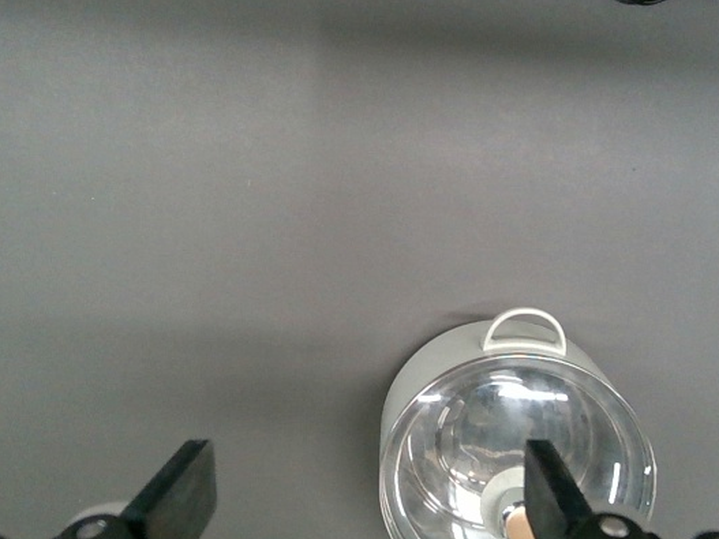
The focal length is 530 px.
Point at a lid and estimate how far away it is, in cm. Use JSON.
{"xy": [452, 457], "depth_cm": 57.1}
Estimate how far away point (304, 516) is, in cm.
60.8
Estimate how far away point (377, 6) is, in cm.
53.2
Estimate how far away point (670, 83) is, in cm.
53.7
